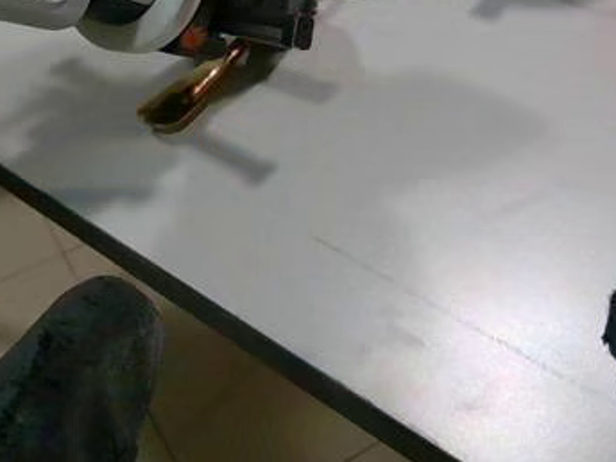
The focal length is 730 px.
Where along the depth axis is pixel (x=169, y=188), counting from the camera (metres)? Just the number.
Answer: 0.268
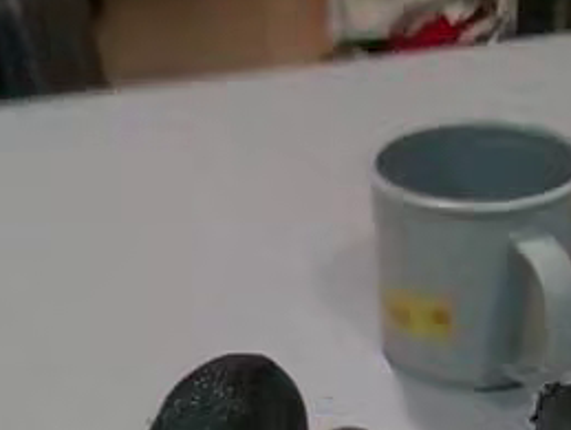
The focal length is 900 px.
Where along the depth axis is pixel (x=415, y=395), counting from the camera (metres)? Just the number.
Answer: 0.338
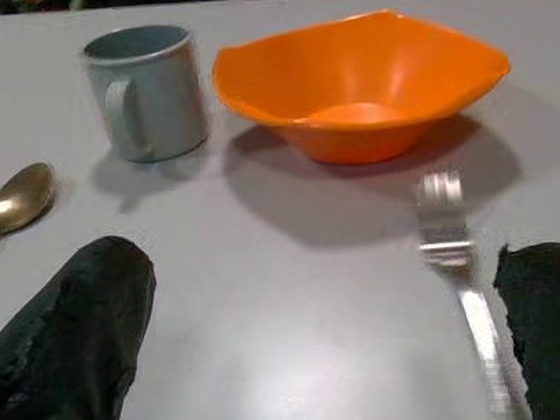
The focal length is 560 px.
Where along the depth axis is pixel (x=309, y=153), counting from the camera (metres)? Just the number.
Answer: 0.365
